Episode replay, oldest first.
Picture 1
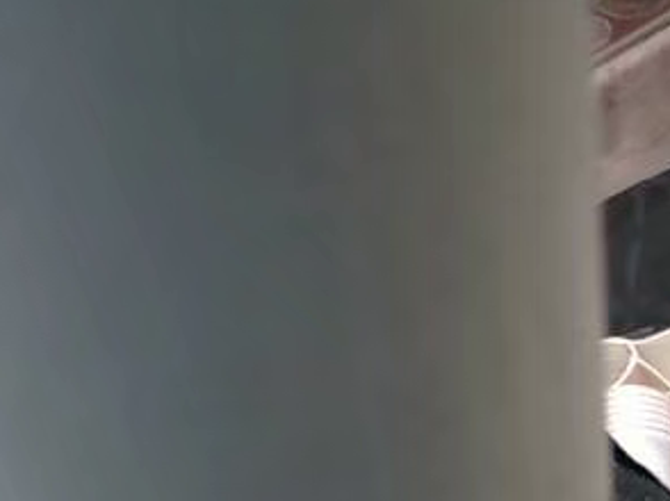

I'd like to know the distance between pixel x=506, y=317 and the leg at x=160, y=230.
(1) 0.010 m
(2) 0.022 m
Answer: (2) 0.022 m
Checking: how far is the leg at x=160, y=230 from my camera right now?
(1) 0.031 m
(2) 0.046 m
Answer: (2) 0.046 m
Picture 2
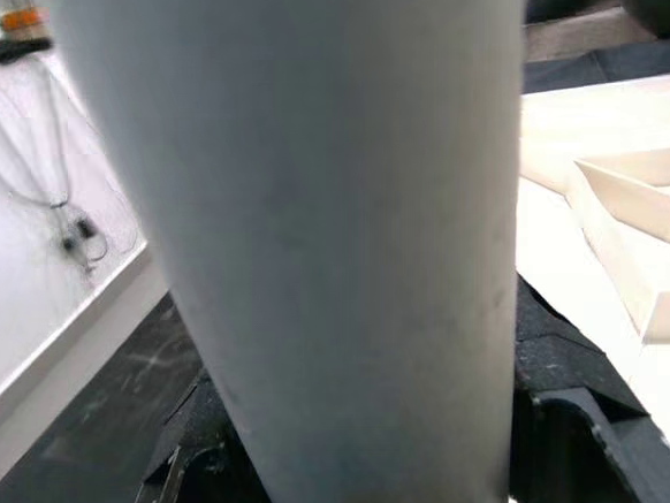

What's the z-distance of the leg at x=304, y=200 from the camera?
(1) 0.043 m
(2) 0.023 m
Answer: (1) 0.043 m
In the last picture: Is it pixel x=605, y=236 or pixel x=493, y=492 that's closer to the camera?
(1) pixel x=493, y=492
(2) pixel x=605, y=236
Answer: (1) pixel x=493, y=492
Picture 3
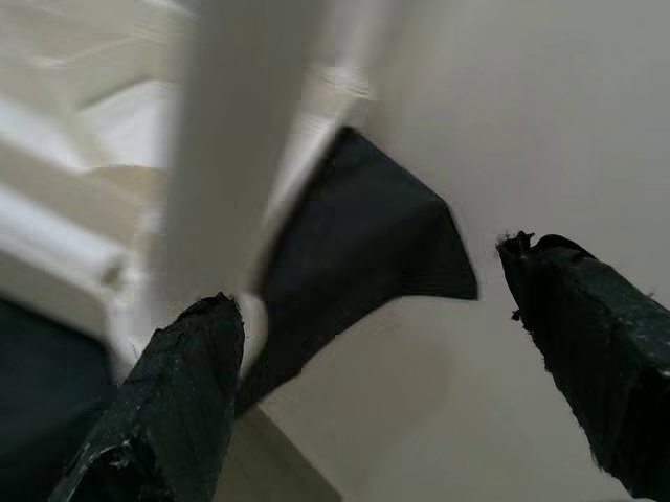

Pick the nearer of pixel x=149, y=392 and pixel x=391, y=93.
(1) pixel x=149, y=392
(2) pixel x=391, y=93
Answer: (1) pixel x=149, y=392
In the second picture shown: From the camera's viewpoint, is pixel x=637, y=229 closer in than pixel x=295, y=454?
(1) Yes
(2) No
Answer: (2) No
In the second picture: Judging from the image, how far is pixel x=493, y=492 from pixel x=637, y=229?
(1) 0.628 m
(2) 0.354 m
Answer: (2) 0.354 m
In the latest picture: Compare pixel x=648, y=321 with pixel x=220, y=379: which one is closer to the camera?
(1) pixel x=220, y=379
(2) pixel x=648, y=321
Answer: (2) pixel x=648, y=321
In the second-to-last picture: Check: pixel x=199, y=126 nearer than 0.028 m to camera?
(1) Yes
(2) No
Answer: (2) No
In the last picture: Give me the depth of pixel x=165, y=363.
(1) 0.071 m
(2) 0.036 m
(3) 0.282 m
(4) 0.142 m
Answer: (1) 0.071 m
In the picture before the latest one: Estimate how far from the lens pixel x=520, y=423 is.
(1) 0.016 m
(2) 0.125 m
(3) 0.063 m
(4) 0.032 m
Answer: (3) 0.063 m
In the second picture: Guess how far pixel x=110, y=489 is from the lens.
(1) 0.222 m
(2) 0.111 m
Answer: (1) 0.222 m
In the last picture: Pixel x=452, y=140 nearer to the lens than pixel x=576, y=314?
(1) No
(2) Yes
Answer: (1) No
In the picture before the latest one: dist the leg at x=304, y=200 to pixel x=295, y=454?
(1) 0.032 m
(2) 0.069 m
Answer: (1) 0.032 m
